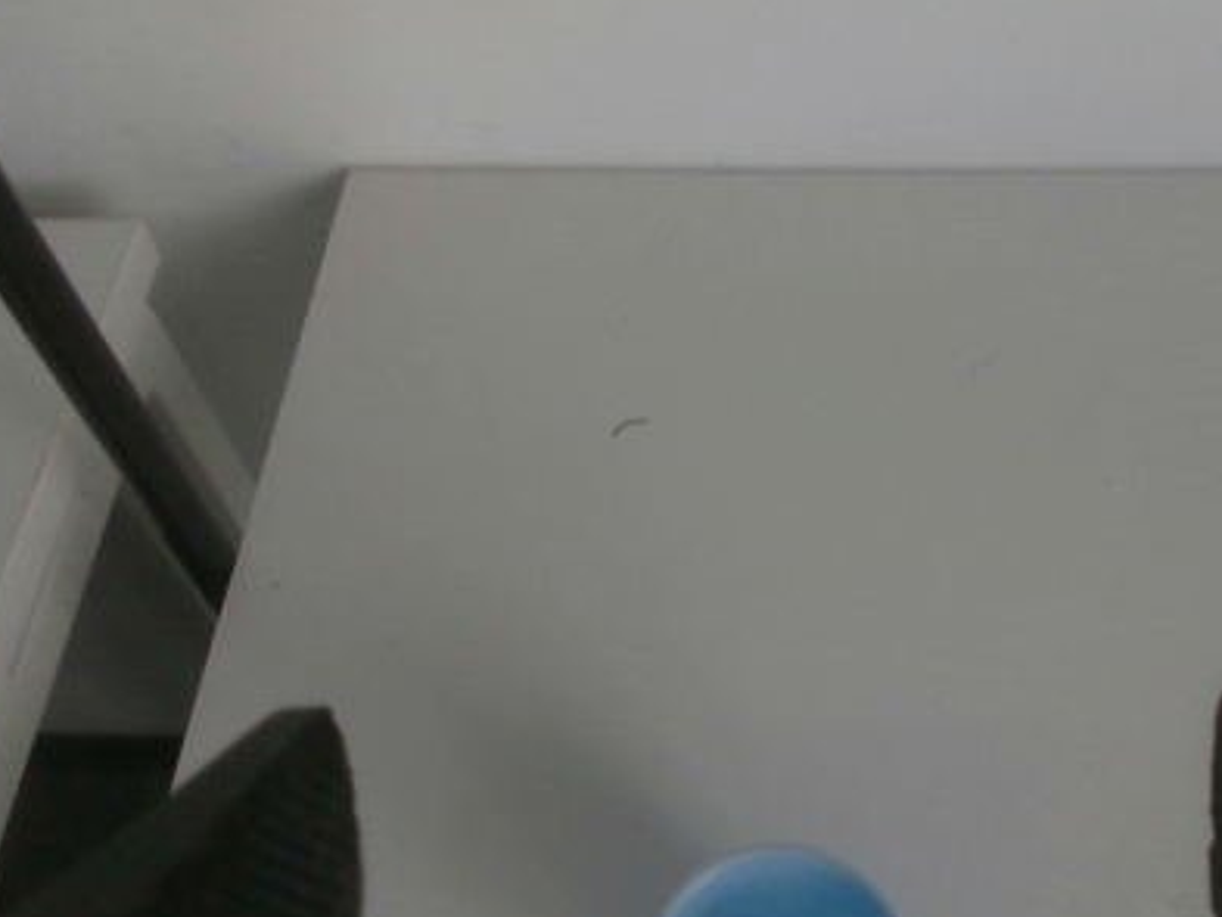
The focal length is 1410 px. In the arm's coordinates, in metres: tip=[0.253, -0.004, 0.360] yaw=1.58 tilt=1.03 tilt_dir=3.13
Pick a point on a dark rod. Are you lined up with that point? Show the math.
Dark rod: pixel (10, 240)
Where the gripper would land if lowered vertically: below the image
Error right in the image: about -0.220 m
Error up in the image: about 0.261 m
Image right, in the arm's axes = (cos(yaw), sin(yaw)) = (cos(1.58), sin(1.58)) = (-0.009, 1.000)
Image up, in the arm's axes = (-sin(yaw), cos(yaw)) = (-1.000, -0.009)
Move = error right * image right + error up * image up = -0.220 * (-0.009, 1.000) + 0.261 * (-1.000, -0.009) = (-0.259, -0.222) m
New position = tip + move = (0.253, -0.004) + (-0.259, -0.222) = (-0.006, -0.226) m
Length of the move = sqrt((-0.259)^2 + (-0.222)^2) = 0.341 m
Lined up (within 0.02 m)? 0.341 >= 0.02, so no
